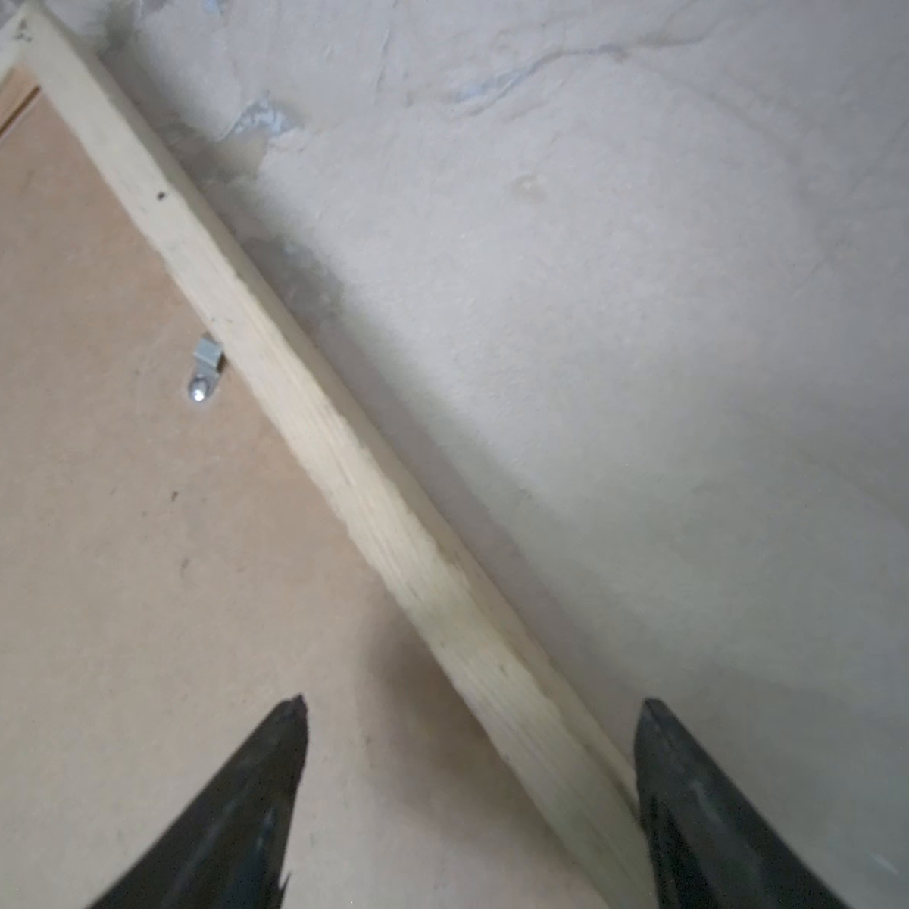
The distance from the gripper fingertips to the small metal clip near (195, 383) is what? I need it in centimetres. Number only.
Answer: 11.3
